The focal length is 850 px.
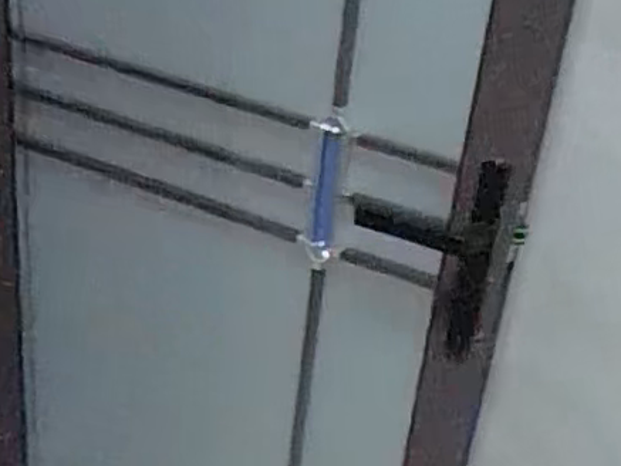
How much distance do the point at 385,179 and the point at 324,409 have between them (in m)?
0.389

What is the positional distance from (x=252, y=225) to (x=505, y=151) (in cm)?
27.9

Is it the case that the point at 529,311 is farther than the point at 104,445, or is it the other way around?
the point at 104,445

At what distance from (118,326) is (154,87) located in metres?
0.335

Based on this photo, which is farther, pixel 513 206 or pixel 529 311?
pixel 529 311

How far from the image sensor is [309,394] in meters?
1.057

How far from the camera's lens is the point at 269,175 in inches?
33.47

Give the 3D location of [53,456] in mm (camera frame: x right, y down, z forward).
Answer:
(-348, 309, 1238)

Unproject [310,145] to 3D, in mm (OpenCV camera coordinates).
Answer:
(2, -82, 813)

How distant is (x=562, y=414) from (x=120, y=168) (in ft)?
1.978

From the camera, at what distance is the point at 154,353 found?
1097mm

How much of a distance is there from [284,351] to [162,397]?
205mm

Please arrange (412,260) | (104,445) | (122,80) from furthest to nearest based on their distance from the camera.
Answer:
(104,445)
(122,80)
(412,260)

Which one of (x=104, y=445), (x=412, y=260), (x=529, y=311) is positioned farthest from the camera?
(x=104, y=445)

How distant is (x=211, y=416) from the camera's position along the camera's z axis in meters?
1.135

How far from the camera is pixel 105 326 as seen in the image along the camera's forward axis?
3.593 ft

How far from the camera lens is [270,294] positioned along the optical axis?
0.953m

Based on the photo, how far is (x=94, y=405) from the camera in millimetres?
1185

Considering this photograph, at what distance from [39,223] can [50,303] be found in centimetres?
12.6

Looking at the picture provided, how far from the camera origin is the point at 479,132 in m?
0.754

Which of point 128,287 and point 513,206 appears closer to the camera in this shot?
point 513,206

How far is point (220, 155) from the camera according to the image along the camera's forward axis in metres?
0.877

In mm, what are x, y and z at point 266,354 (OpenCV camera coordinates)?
(-51, 146, 1040)
